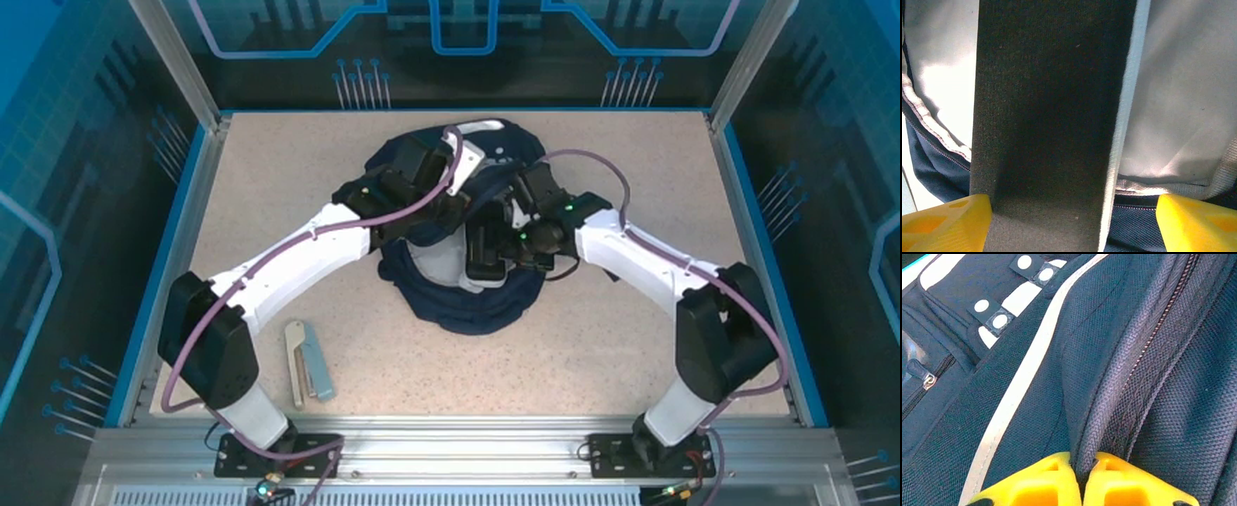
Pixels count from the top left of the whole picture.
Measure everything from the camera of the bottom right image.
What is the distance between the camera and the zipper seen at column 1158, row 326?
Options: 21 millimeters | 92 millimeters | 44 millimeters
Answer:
92 millimeters
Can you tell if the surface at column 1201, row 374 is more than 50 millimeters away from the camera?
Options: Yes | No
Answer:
Yes
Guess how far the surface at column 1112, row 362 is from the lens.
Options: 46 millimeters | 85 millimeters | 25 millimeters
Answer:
85 millimeters
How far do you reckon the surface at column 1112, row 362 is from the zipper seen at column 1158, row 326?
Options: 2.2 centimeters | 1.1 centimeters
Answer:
2.2 centimeters
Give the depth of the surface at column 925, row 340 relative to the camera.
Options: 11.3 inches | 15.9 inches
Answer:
11.3 inches
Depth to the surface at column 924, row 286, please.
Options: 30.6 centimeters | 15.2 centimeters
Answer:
30.6 centimeters
